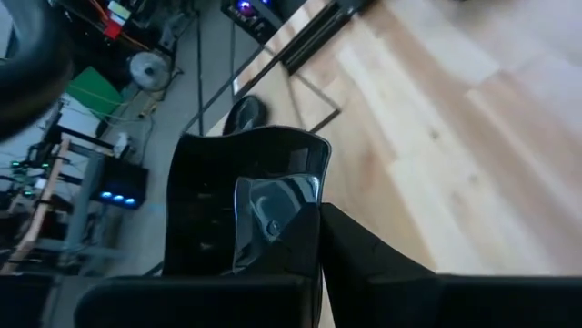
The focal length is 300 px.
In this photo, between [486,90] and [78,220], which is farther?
[78,220]

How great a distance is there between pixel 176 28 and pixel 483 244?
16.234ft

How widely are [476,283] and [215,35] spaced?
3.829 meters

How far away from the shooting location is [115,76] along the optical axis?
441.9 cm

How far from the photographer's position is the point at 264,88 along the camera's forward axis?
0.405m

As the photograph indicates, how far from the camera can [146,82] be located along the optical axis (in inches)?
147.04

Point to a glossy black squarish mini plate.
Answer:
(245,200)

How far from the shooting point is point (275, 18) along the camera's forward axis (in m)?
1.919

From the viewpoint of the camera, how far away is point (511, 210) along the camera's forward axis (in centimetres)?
28.9

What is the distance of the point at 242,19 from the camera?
228.9cm

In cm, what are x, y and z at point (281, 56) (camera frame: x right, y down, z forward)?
(-2.6, -25.1, 66.6)

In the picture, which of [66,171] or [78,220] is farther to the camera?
[66,171]

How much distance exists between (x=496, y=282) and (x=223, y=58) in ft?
10.718

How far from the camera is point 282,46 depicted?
70.1 cm

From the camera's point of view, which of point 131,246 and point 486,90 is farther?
point 131,246

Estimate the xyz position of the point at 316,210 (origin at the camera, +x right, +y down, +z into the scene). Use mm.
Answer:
(8, 14, 97)

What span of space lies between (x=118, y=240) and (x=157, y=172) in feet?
2.966

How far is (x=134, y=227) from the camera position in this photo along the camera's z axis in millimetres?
3069
